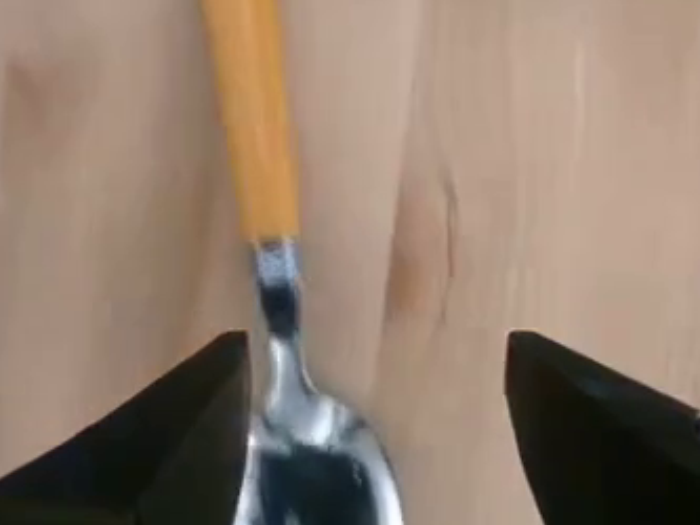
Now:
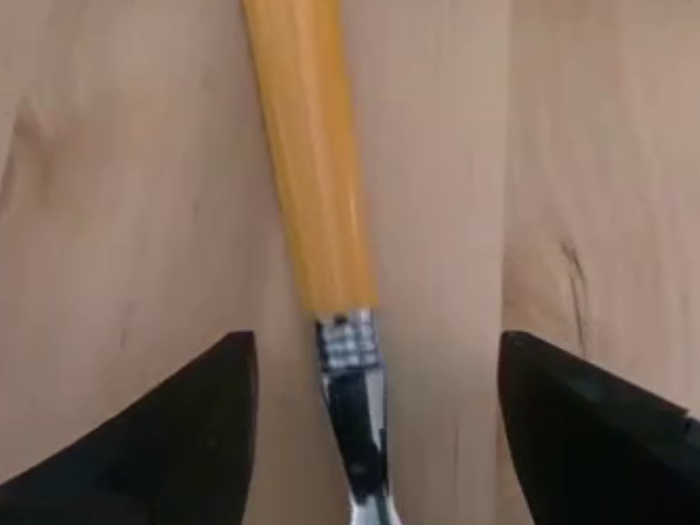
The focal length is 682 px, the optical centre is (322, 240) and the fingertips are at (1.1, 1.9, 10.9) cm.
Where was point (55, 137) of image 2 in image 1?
[42, 80]
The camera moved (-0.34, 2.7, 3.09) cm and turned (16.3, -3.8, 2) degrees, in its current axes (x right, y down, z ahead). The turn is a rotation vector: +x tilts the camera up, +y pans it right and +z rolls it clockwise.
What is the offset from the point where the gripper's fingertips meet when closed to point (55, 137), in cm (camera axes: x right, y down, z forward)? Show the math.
In image 1: (42, 80)
Lens distortion: small
Without the rotation = (42, 80) rotated by (-16.3, 3.8, -2) degrees = (98, 287)
Shift in y = 287 - 137 = 150 px
Pixels from centre = 287 - 240 = 47 px
Depth = (focal length · move down - pixels from centre · move ahead) / shift = (682 · 2.7 - 47 · 3.09) / 150 = (1841.4 - 145.23) / 150 = 1696.17 / 150 = 11.3 cm
Right of the camera = (x - centre x) · depth / focal length = (55 - 322) · 11.3 / 682 = -4.4 cm
Down from the camera = (y - centre y) · depth / focal length = (137 - 240) · 11.3 / 682 = -1.7 cm
From the fingertips = (right, down, depth) - fingertips = (-4.4, -1.7, 11.3) - (1.1, 1.9, 10.9) = (-5.5, -3.6, 0.4) cm
Would closing now pinch that exact spot? no
